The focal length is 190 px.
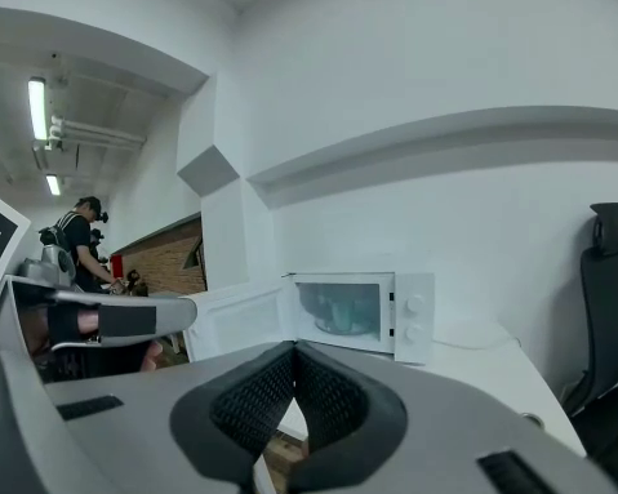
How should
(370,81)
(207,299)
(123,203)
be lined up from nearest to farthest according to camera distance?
(207,299), (370,81), (123,203)

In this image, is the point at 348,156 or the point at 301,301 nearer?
the point at 301,301

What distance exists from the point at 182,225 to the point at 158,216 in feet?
1.023

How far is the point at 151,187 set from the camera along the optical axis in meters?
1.707

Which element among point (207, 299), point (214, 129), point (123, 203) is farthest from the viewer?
point (123, 203)

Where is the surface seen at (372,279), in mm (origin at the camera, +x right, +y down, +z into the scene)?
(171, 87, 512)

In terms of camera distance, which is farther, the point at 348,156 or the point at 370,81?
the point at 348,156

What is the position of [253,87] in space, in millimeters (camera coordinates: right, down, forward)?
(-292, -861, 846)

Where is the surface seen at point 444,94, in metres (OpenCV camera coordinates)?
(0.442, -0.488, 0.460)

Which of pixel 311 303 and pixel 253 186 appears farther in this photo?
pixel 253 186

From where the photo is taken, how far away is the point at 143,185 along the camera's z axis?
6.104 feet

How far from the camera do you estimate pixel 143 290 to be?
7.417 ft

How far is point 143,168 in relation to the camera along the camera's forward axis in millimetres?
1884

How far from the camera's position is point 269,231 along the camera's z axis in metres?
1.018

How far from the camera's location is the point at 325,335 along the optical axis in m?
0.619

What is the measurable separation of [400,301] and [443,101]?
0.632 m

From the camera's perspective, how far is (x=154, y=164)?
1684mm

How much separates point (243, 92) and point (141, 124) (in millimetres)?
2488

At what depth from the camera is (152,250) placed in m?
2.059

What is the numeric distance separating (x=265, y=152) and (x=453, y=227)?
33.09 inches

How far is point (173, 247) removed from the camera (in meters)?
1.730

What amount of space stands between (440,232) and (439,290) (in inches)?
8.61

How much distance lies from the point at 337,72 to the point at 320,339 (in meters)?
1.018
